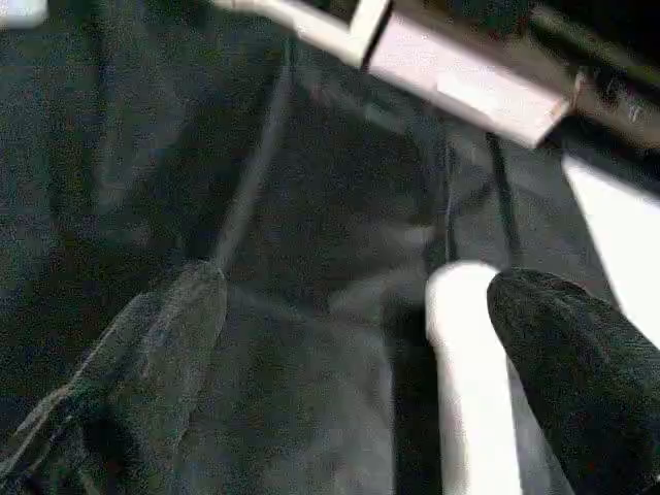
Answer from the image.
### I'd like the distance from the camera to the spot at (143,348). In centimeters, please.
6.3 centimeters.

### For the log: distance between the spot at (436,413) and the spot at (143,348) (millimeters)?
240 millimeters.

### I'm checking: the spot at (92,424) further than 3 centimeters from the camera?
Yes.

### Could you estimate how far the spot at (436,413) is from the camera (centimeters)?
26.2 centimeters.

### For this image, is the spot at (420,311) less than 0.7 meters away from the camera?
Yes.

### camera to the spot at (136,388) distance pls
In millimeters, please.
60 millimeters.

